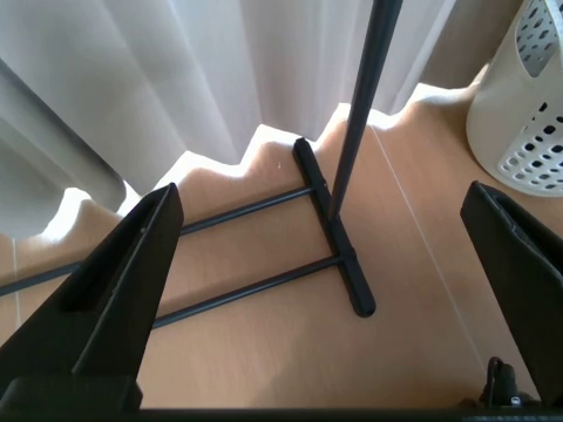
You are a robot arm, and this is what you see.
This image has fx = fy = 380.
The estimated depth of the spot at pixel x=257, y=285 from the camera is 76.9 cm.
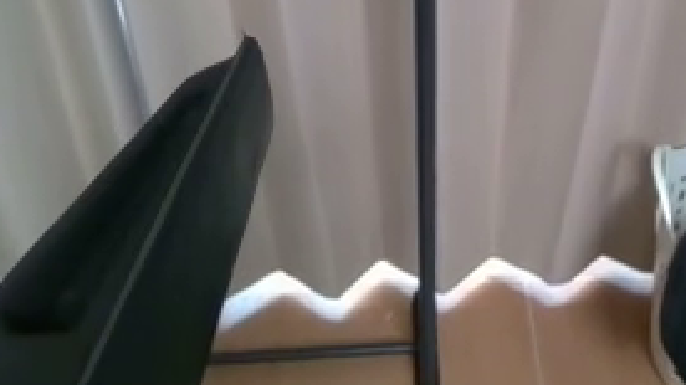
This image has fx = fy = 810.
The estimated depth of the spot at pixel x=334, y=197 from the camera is 127.5 cm.
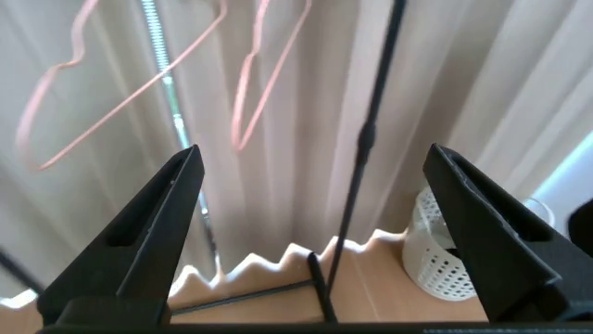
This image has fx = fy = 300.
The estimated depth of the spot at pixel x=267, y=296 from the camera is 117.6 cm.
